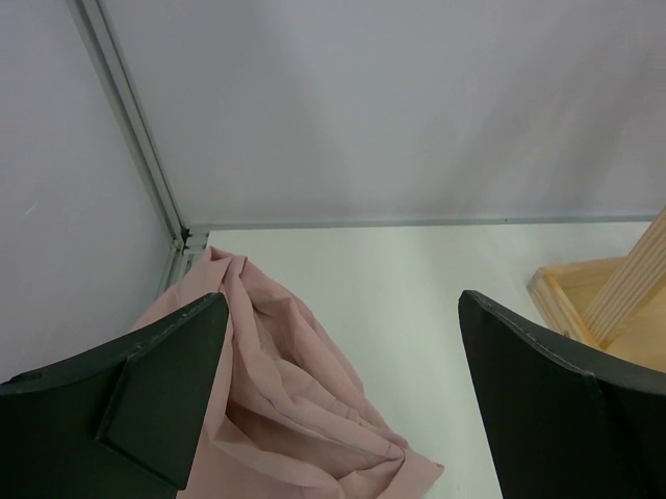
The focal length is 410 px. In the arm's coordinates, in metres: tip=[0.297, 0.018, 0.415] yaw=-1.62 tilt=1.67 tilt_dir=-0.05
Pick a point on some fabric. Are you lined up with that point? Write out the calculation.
Fabric: pixel (292, 430)
Where the gripper would land if it went straight down: (341, 464)
Offset right in the image ≈ -0.032 m
Offset up in the image ≈ 0.013 m
Image right, in the arm's axes = (cos(yaw), sin(yaw)) = (cos(-1.62), sin(-1.62)) = (-0.049, -0.999)
Image up, in the arm's axes = (-sin(yaw), cos(yaw)) = (0.999, -0.049)
Move = offset right · image right + offset up · image up = -0.032 · (-0.049, -0.999) + 0.013 · (0.999, -0.049) = (0.015, 0.031) m
New position = tip + move = (0.297, 0.018) + (0.015, 0.031) = (0.312, 0.049) m
Distance to move = √(0.015² + 0.031²) = 0.034 m
Lined up (within 0.02 m)? 0.034 ≥ 0.02, so no
